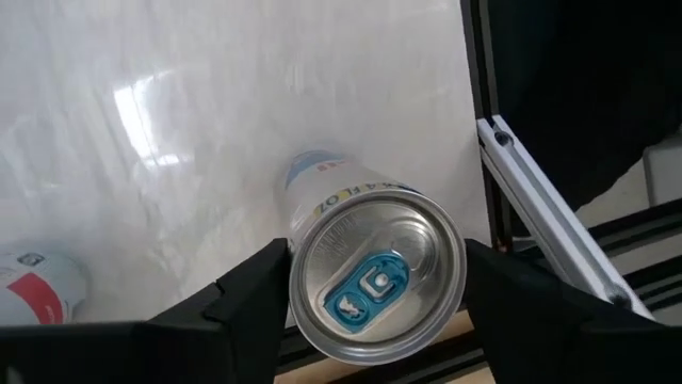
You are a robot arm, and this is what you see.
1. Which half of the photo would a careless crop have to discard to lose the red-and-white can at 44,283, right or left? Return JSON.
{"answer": "left"}
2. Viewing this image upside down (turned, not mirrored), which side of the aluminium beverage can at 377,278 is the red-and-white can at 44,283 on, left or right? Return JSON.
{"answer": "right"}
